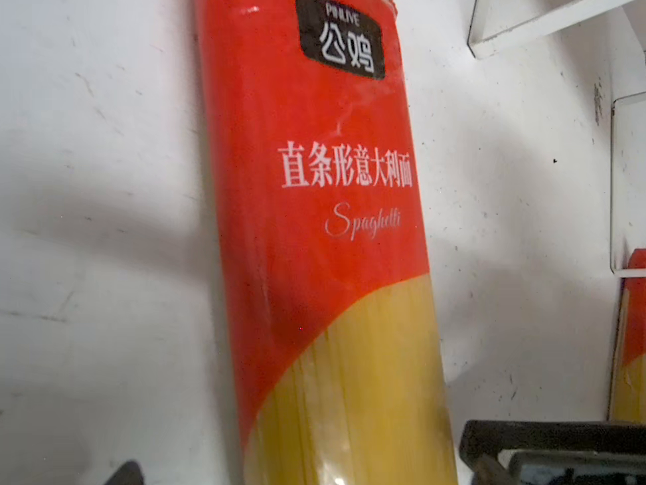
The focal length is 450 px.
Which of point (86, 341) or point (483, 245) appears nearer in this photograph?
point (86, 341)

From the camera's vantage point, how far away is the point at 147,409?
0.372 ft

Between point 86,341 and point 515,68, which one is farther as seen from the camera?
point 515,68

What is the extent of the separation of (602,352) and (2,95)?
43.9 cm

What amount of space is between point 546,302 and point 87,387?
0.291 meters

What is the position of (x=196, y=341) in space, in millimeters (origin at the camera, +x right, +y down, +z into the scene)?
(-36, 26, 124)

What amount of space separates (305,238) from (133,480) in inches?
2.54

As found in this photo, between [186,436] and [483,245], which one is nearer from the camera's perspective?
[186,436]

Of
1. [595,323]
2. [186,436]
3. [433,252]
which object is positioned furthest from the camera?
[595,323]

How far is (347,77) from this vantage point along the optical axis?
138 mm

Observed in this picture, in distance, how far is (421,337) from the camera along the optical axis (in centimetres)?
14.9

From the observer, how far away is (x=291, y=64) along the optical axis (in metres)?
0.123

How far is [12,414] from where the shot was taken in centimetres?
9.3

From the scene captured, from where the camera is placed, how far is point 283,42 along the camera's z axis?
122mm

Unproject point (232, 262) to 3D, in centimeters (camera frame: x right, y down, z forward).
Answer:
(-2.5, 0.5, 12.0)

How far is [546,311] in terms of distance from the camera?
12.13 inches

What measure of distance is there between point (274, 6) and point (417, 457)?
0.130m

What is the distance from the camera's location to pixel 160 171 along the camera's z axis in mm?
120

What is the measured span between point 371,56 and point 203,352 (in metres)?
0.102

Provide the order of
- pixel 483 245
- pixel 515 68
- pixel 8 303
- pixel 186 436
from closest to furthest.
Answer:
pixel 8 303 < pixel 186 436 < pixel 483 245 < pixel 515 68

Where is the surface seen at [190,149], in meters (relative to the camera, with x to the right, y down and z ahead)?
(-0.039, -0.026, 0.128)

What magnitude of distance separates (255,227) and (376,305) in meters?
0.043

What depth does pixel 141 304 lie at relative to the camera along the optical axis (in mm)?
114
